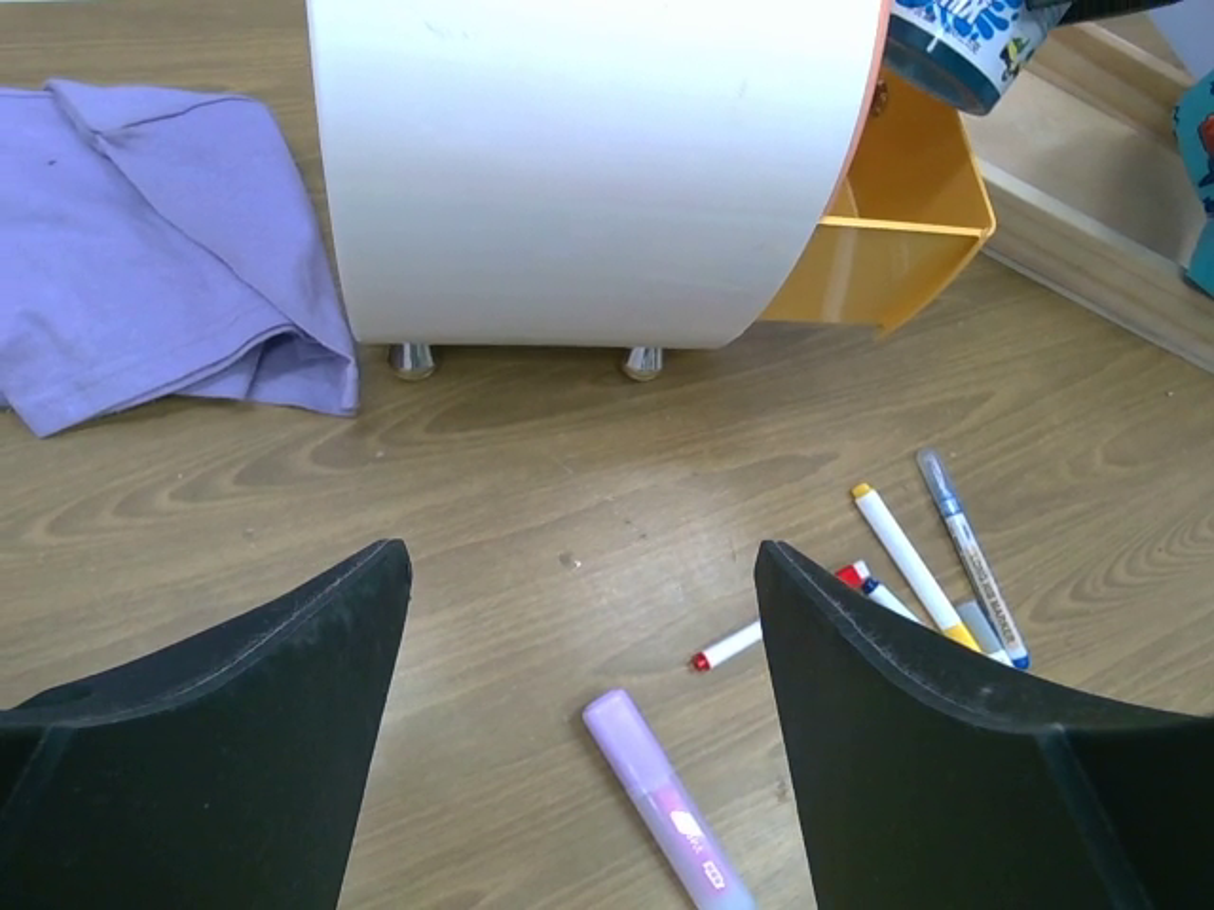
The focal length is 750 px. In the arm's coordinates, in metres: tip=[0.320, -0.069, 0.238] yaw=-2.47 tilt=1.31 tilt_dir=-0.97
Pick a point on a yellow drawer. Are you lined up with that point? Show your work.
Yellow drawer: pixel (879, 279)
Going straight down, the gripper lands at: (485, 695)
Gap right in the picture: about 0.138 m
Gap up in the picture: about 0.151 m
Picture right, in the arm's axes = (cos(yaw), sin(yaw)) = (cos(-2.47), sin(-2.47)) = (-0.783, -0.622)
Picture up, in the arm's axes = (-sin(yaw), cos(yaw)) = (0.622, -0.783)
Move = gap right * picture right + gap up * picture up = 0.138 * (-0.783, -0.622) + 0.151 * (0.622, -0.783) = (-0.014, -0.204) m
New position = tip + move = (0.320, -0.069) + (-0.014, -0.204) = (0.306, -0.273) m
Length of the move = sqrt((-0.014)^2 + (-0.204)^2) = 0.204 m
Lined up (within 0.02 m)? 0.204 >= 0.02, so no
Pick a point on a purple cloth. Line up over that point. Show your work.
Purple cloth: pixel (165, 266)
Going straight down, the gripper lands at: (485, 695)
Gap right in the picture: about -0.166 m
Gap up in the picture: about 0.183 m
Picture right, in the arm's axes = (cos(yaw), sin(yaw)) = (cos(-2.47), sin(-2.47)) = (-0.783, -0.622)
Picture up, in the arm's axes = (-sin(yaw), cos(yaw)) = (0.622, -0.783)
Move = gap right * picture right + gap up * picture up = -0.166 * (-0.783, -0.622) + 0.183 * (0.622, -0.783) = (0.244, -0.040) m
New position = tip + move = (0.320, -0.069) + (0.244, -0.040) = (0.564, -0.109) m
Length of the move = sqrt(0.244^2 + (-0.040)^2) = 0.247 m
Lined up before moving (within 0.02 m)? 0.247 >= 0.02, so no
